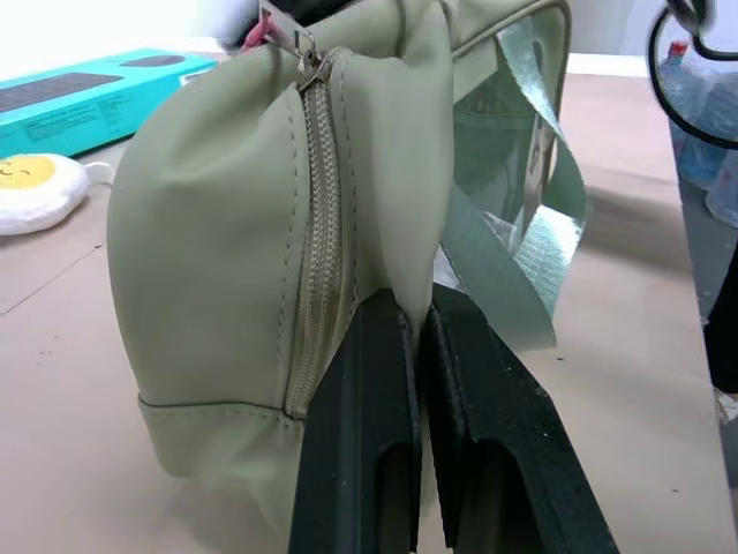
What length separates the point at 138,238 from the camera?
0.324ft

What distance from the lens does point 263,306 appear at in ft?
0.34

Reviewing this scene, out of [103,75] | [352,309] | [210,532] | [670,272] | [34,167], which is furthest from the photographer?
[103,75]

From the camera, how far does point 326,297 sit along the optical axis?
100mm

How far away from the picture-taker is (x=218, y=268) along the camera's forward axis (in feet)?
0.33

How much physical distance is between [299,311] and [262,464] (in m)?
0.05

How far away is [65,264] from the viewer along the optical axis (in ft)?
1.02

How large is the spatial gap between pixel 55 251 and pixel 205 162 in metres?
0.29

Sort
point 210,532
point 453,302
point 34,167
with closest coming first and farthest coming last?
1. point 453,302
2. point 210,532
3. point 34,167

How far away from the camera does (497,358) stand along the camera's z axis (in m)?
0.07

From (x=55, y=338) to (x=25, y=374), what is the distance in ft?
0.08

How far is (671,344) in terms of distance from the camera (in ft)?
0.76

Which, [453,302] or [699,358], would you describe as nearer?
[453,302]

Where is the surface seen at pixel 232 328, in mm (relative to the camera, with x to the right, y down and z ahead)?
(-32, 12, 105)

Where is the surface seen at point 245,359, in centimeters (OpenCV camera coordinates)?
(-3.0, 2.0, 10.8)

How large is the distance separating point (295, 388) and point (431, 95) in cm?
7.3

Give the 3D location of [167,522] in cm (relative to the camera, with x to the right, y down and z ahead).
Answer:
(-7.8, 9.6, 17.3)

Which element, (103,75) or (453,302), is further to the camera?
(103,75)

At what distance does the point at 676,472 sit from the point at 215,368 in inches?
7.23

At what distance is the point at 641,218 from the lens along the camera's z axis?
0.33 m

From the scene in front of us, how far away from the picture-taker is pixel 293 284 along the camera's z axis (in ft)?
0.33
